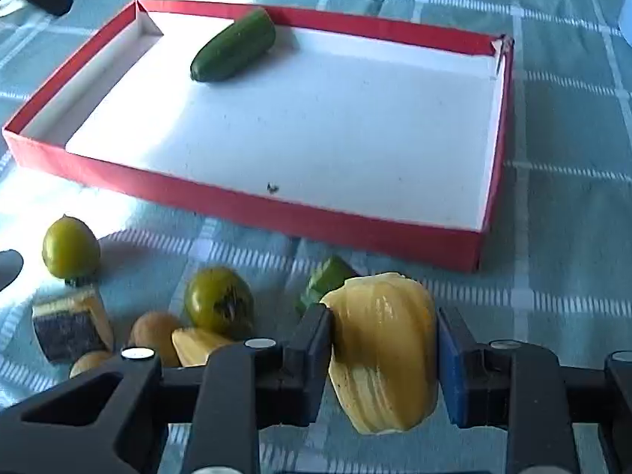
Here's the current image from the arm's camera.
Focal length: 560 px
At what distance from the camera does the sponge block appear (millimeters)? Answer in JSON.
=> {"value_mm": 231}
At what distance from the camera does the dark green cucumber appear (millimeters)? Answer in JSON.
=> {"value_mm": 394}
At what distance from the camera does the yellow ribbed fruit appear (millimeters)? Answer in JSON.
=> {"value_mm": 128}
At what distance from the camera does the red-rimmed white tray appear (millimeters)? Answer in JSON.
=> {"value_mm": 293}
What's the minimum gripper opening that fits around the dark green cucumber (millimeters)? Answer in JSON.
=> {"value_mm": 36}
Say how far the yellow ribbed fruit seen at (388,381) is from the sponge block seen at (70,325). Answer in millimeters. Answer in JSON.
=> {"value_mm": 183}
